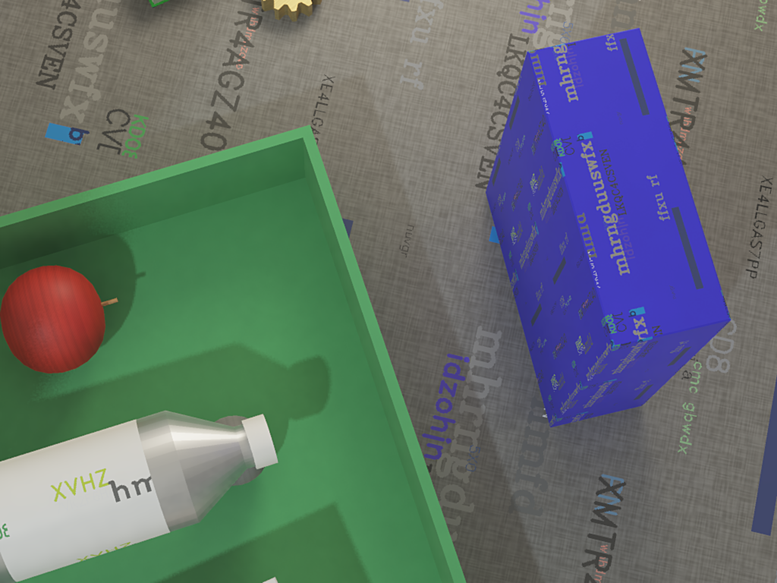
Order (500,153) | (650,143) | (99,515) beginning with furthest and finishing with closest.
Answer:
(500,153), (99,515), (650,143)

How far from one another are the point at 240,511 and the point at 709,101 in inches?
16.54

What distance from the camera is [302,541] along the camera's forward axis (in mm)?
910

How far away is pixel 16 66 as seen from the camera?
99.1 centimetres

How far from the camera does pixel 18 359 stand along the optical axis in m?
0.897

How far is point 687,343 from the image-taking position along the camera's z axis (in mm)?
764

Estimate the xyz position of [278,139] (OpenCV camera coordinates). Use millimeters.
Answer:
(-68, -94, 904)

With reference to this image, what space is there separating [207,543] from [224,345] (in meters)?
0.126

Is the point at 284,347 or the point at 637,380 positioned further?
the point at 284,347

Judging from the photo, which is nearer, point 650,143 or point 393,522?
point 650,143

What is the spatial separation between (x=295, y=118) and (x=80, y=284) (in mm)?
193

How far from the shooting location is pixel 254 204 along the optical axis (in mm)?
968

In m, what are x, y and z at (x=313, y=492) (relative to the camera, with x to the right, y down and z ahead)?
(-0.047, 0.126, 0.918)

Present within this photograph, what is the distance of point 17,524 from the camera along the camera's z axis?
81.0 centimetres

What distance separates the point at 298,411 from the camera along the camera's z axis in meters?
0.932

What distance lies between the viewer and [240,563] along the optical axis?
905mm

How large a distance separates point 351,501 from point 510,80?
0.307m
